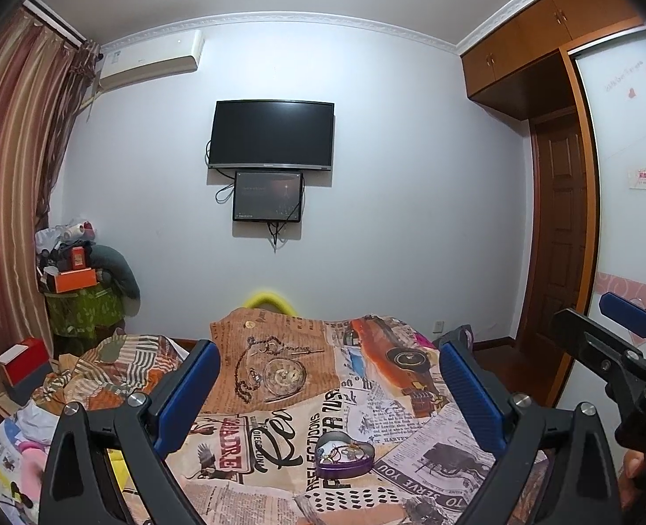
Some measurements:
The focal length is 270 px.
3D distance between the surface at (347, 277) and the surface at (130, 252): 1.47 meters
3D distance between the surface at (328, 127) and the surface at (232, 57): 0.89 meters
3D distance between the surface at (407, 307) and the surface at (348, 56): 1.82 meters
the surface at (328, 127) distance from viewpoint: 1.48 meters
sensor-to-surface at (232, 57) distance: 1.38 meters
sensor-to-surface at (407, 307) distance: 1.79 meters
